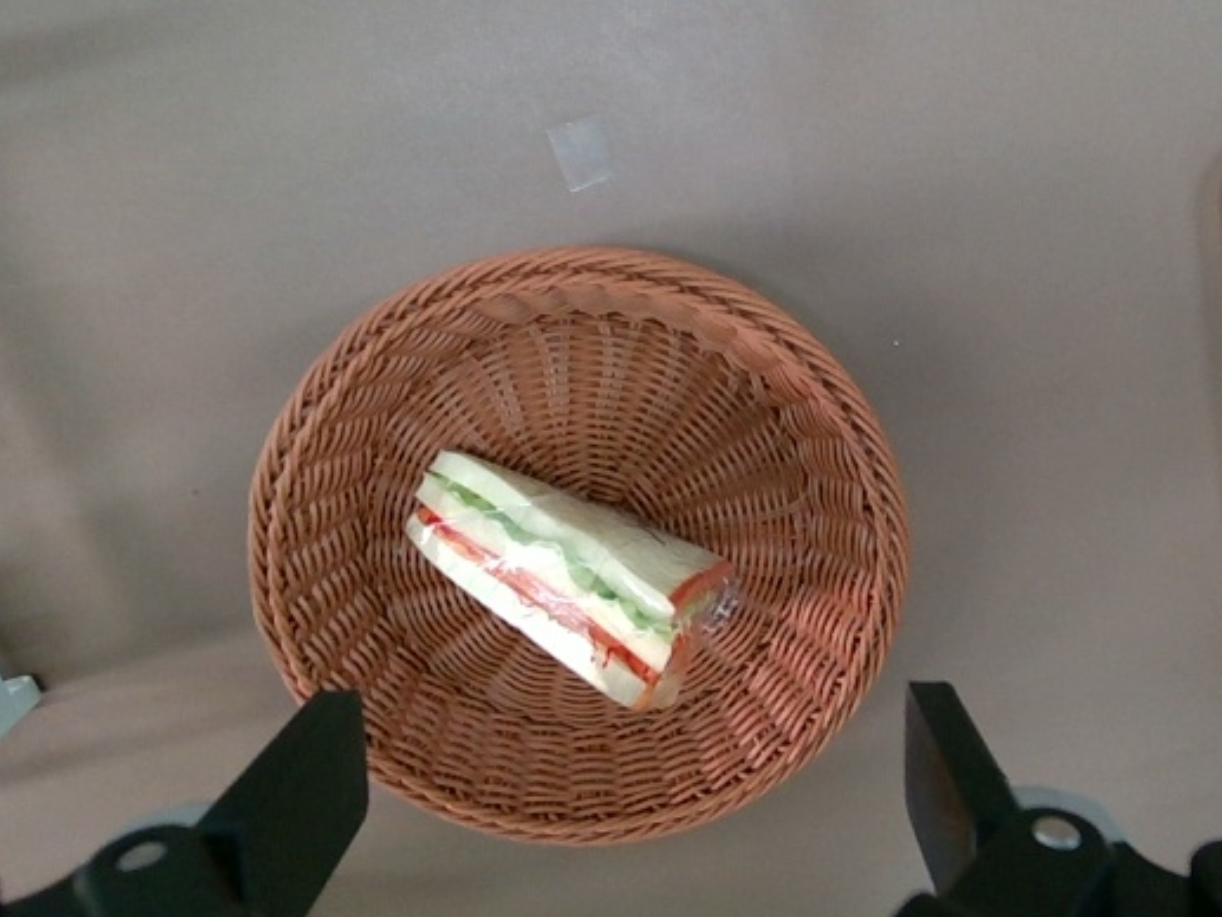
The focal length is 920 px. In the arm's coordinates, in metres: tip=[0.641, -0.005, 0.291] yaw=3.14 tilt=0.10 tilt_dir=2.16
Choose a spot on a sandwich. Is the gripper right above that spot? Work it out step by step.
Sandwich: at (568, 575)
Going straight down, the gripper lands at: (635, 329)
Error right in the image ≈ -0.030 m
Error up in the image ≈ -0.083 m
Image right, in the arm's axes = (cos(yaw), sin(yaw)) = (cos(3.14), sin(3.14)) = (-1.000, 0.002)
Image up, in the arm's axes = (-sin(yaw), cos(yaw)) = (-0.002, -1.000)
Move = error right * image right + error up * image up = -0.030 * (-1.000, 0.002) + (-0.083) * (-0.002, -1.000) = (0.030, 0.083) m
New position = tip + move = (0.641, -0.005) + (0.030, 0.083) = (0.671, 0.078) m
Length of the move = sqrt(0.030^2 + 0.083^2) = 0.088 m
Lined up (within 0.02 m)? 0.088 >= 0.02, so no
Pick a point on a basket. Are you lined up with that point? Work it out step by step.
Basket: at (362, 469)
Going straight down, the gripper lands at: (635, 329)
Error right in the image ≈ -0.133 m
Error up in the image ≈ -0.065 m
Image right, in the arm's axes = (cos(yaw), sin(yaw)) = (cos(3.14), sin(3.14)) = (-1.000, 0.002)
Image up, in the arm's axes = (-sin(yaw), cos(yaw)) = (-0.002, -1.000)
Move = error right * image right + error up * image up = -0.133 * (-1.000, 0.002) + (-0.065) * (-0.002, -1.000) = (0.133, 0.065) m
New position = tip + move = (0.641, -0.005) + (0.133, 0.065) = (0.774, 0.060) m
Length of the move = sqrt(0.133^2 + 0.065^2) = 0.148 m
Lined up (within 0.02 m)? 0.148 >= 0.02, so no
